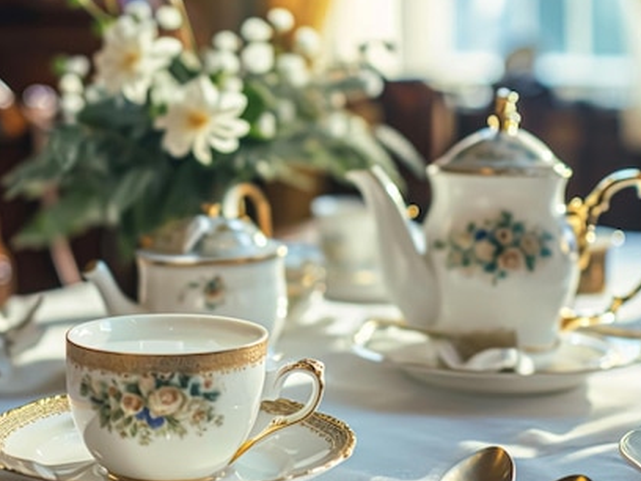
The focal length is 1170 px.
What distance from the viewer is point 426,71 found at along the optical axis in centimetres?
533

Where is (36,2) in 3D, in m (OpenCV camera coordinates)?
(-0.94, -0.79, 3.86)

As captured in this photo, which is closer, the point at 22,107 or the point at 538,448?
the point at 538,448

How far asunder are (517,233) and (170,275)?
300 millimetres

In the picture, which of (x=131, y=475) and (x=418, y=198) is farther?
(x=418, y=198)

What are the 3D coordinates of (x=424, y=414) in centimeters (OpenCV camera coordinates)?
(8, 14, 93)

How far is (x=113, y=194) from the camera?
1.20 m

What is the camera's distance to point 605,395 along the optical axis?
98cm

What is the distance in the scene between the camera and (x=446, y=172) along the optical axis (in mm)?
1023

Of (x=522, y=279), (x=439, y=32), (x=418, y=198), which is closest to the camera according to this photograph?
(x=522, y=279)

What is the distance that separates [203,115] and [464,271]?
0.30 meters

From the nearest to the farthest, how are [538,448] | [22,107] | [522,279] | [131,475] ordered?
[131,475]
[538,448]
[522,279]
[22,107]

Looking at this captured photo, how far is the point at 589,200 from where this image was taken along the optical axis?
3.41 feet

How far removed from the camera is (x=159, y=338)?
30.0 inches

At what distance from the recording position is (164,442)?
2.23ft

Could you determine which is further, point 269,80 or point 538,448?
point 269,80

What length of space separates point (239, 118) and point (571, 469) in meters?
0.62

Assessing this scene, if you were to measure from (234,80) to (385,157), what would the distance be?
0.26m

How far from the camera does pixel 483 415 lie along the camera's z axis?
36.2 inches

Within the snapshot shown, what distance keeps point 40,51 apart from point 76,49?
118 mm

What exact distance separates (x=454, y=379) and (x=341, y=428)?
0.23m

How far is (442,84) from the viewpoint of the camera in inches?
196

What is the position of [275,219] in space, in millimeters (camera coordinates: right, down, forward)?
(-202, -96, 5289)
